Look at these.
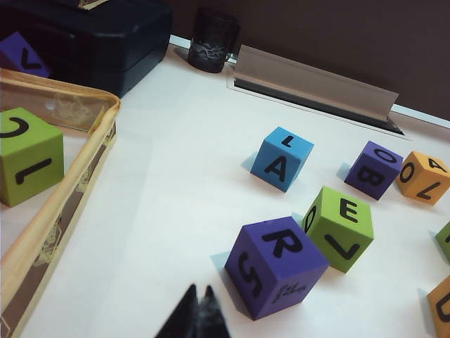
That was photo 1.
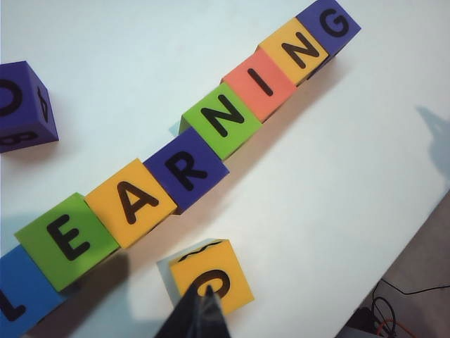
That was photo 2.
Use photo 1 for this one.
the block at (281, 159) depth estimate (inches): 14.5
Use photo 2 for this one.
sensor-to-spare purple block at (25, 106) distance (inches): 9.5
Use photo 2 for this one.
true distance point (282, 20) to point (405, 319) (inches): 54.9
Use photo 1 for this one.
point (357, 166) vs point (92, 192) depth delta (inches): 5.0
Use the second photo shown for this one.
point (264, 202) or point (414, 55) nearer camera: point (264, 202)
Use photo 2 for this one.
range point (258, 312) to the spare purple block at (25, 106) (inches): 10.2
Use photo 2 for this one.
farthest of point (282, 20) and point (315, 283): point (282, 20)
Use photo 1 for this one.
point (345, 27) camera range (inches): 25.8
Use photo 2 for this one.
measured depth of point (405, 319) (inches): 51.6
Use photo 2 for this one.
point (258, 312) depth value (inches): 11.6
